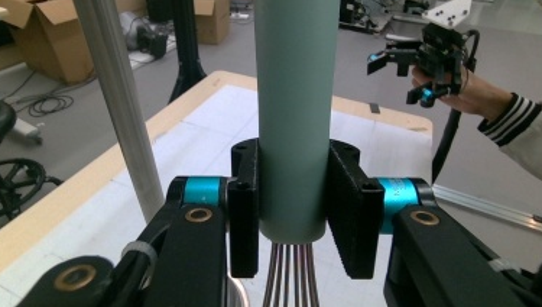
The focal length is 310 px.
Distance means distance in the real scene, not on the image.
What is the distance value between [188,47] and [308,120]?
1512 mm

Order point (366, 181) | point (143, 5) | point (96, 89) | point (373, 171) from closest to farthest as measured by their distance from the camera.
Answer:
1. point (366, 181)
2. point (373, 171)
3. point (96, 89)
4. point (143, 5)

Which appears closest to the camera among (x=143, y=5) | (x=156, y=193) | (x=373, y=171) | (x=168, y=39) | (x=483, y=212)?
(x=156, y=193)

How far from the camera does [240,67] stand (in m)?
2.48

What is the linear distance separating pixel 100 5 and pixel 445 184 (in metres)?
1.65

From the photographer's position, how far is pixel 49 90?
2.04 m

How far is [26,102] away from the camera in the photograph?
1.91 meters

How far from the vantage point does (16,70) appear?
7.315ft

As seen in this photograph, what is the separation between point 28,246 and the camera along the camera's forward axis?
41.5 centimetres

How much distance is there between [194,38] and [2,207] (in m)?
1.09

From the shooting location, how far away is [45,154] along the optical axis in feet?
5.10

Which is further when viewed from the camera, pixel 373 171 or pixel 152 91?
pixel 152 91

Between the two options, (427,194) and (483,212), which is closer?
(427,194)

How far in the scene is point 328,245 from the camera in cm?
45.1

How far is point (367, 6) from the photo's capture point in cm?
338.2

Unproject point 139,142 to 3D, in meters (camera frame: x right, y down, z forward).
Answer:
(-0.091, -0.008, 0.213)

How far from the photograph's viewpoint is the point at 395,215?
0.07m

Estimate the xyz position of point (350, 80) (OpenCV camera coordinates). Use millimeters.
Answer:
(607, -561, 2419)

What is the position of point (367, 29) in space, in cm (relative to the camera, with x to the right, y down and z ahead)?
(100.6, -128.9, 327.8)

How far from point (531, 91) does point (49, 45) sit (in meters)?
3.30

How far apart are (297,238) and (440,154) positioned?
65.0 centimetres

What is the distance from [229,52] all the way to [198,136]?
7.308 feet

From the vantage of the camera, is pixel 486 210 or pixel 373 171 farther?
pixel 486 210
